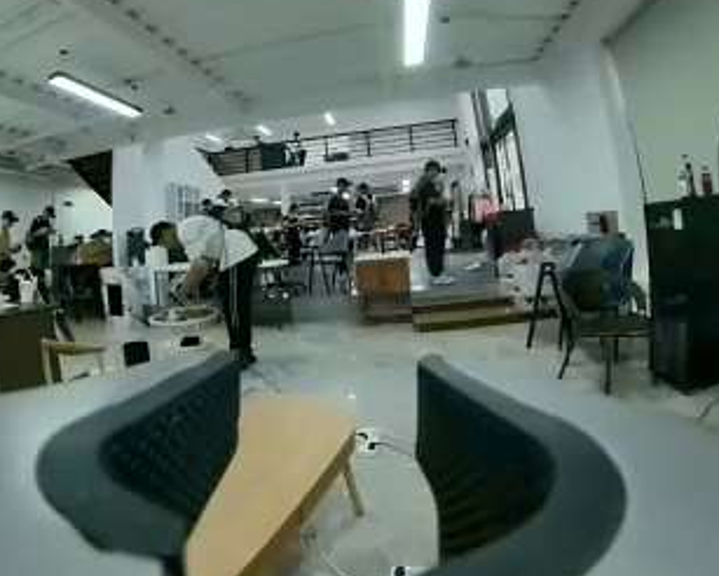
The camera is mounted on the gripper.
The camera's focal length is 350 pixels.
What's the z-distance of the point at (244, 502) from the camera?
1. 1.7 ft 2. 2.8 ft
2
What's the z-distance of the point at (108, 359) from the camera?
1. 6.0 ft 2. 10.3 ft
2
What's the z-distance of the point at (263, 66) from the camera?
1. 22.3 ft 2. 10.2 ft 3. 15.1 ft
2
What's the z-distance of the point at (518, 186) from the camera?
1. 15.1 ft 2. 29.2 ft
1
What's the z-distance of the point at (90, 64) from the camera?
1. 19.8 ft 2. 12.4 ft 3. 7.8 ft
3
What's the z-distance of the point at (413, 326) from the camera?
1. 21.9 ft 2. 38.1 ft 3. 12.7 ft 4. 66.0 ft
3
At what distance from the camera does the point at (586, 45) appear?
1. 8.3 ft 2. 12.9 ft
1
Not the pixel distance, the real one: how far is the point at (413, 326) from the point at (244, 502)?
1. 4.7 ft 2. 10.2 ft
2
